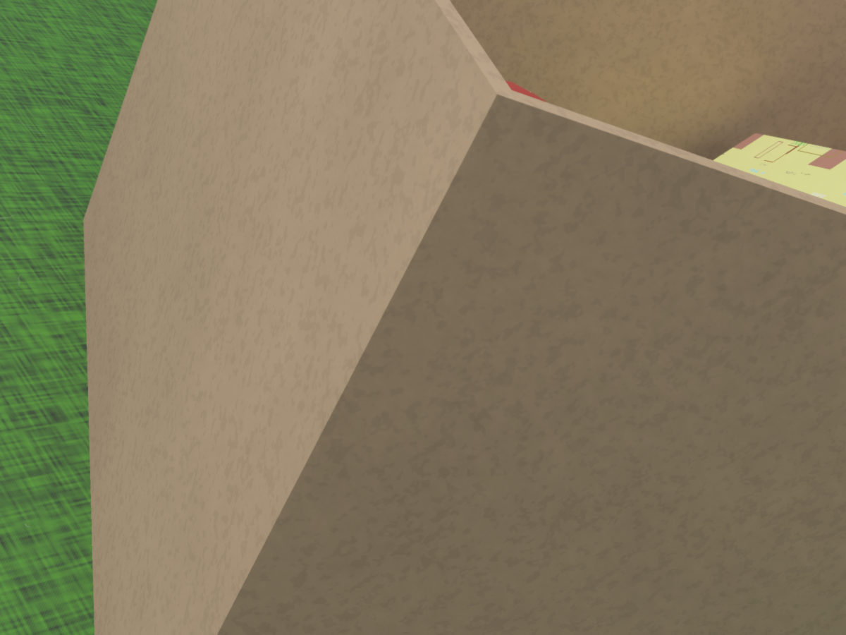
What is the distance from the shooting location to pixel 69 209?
0.51m

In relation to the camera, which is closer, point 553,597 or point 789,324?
point 789,324

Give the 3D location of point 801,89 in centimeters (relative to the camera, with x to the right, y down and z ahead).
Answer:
(18.9, -11.4, 55.8)

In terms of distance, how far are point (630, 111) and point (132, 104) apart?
9.26 inches

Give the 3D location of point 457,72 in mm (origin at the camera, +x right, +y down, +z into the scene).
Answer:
(6, -42, 190)

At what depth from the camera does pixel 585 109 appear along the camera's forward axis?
1.752ft

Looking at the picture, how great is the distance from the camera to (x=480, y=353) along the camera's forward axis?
20.7 cm

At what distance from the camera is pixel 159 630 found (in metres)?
0.28

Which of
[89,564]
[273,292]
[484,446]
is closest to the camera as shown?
[484,446]

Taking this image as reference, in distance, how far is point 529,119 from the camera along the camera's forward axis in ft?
0.59

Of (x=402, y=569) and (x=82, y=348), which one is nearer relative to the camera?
(x=402, y=569)

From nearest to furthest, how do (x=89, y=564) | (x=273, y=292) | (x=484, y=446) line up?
(x=484, y=446), (x=273, y=292), (x=89, y=564)

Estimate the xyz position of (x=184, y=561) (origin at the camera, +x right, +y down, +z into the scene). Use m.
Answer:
(-0.057, 0.059, 0.269)

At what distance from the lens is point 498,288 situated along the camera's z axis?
19.9 cm

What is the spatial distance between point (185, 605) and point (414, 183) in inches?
4.89

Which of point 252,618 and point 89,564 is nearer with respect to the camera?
point 252,618

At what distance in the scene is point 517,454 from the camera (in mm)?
227

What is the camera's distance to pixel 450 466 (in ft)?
0.73

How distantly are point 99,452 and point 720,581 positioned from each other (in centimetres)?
21.0

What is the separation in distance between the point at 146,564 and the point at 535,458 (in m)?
0.12

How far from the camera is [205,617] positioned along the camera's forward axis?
0.809ft

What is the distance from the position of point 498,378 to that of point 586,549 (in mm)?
61

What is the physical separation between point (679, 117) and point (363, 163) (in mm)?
365
